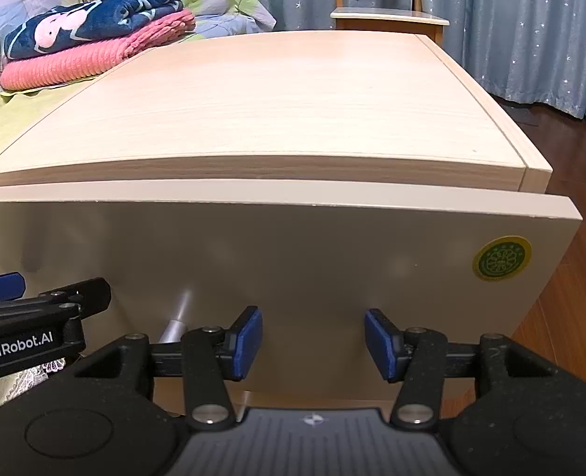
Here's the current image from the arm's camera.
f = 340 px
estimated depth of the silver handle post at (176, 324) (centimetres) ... 15.9
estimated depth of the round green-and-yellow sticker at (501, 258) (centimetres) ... 11.3
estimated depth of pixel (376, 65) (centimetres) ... 24.7
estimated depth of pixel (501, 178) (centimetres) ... 13.7
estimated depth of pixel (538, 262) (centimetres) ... 11.2
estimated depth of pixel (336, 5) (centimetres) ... 121.2
